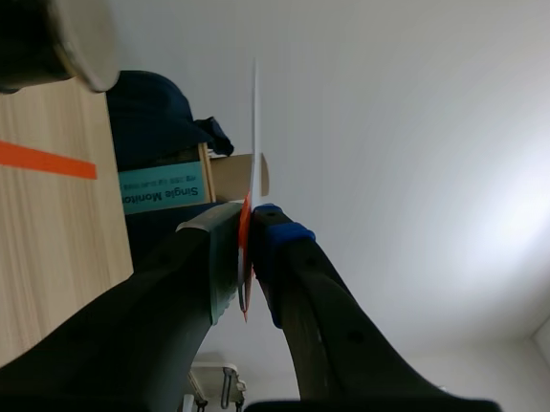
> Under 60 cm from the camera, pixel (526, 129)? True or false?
false
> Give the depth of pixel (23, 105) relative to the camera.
~33.3 cm
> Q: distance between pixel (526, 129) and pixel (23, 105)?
~131.5 cm
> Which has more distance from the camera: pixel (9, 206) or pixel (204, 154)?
pixel (204, 154)
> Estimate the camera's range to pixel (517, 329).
~212.1 cm
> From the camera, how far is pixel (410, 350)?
~220.3 cm
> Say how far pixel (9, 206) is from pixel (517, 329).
~254.6 cm
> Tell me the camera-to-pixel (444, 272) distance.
~165.7 cm
